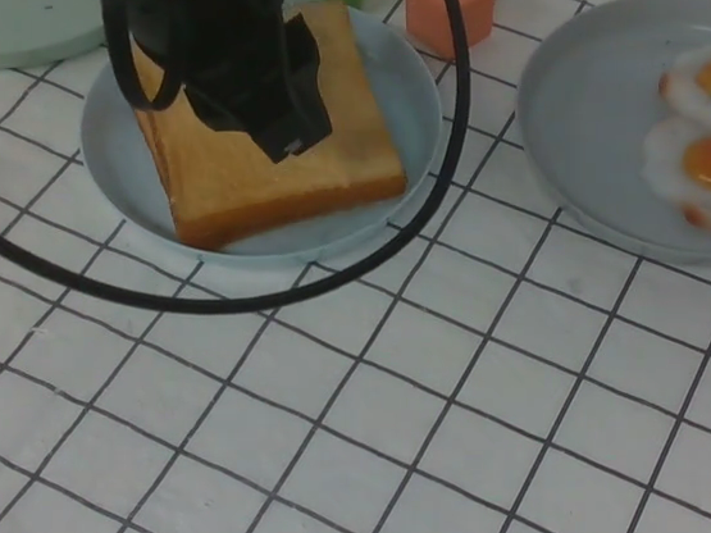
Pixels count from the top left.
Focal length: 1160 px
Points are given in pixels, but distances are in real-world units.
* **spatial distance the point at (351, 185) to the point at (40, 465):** 19.6 cm
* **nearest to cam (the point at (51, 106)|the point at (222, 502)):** the point at (222, 502)
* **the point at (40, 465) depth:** 51.7 cm
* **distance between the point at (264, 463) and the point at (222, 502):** 2.6 cm
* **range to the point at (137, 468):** 51.4 cm
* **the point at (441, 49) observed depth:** 67.0 cm
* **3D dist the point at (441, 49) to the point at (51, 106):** 21.9 cm
